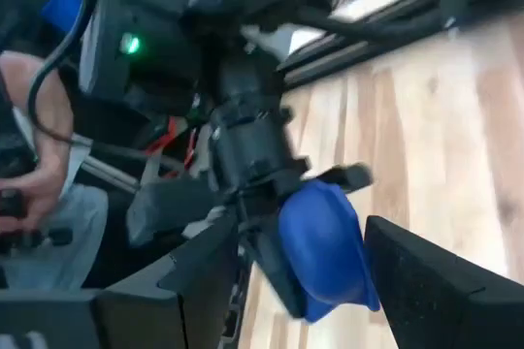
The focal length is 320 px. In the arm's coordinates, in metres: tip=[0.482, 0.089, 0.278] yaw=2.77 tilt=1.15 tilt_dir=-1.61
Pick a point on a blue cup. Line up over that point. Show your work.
Blue cup: pixel (323, 246)
Spot straight below the gripper: (311, 234)
Error right in the picture ≈ 0.003 m
Error up in the picture ≈ -0.004 m
Picture right, in the arm's axes = (cos(yaw), sin(yaw)) = (cos(2.77), sin(2.77)) = (-0.932, 0.363)
Picture up, in the arm's axes = (-sin(yaw), cos(yaw)) = (-0.363, -0.932)
Move = error right × picture right + error up × picture up = 0.003 × (-0.932, 0.363) + (-0.004) × (-0.363, -0.932) = (-0.001, 0.005) m
Goal = tip + move = (0.482, 0.089) + (-0.001, 0.005) = (0.481, 0.094) m
Length of the move = √((-0.001)² + 0.005²) = 0.005 m
Already lined up (within 0.02 m)? 0.005 < 0.02, so yes
